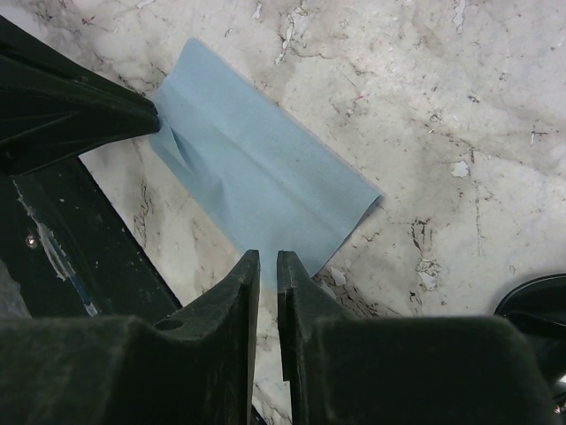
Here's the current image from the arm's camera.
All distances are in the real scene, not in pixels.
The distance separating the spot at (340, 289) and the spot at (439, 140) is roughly 76 millimeters.
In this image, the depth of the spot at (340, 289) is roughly 158 millimeters.
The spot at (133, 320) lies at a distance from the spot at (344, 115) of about 139 millimeters.
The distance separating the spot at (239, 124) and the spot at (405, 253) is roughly 104 millimeters.
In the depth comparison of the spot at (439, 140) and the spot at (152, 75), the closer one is the spot at (439, 140).
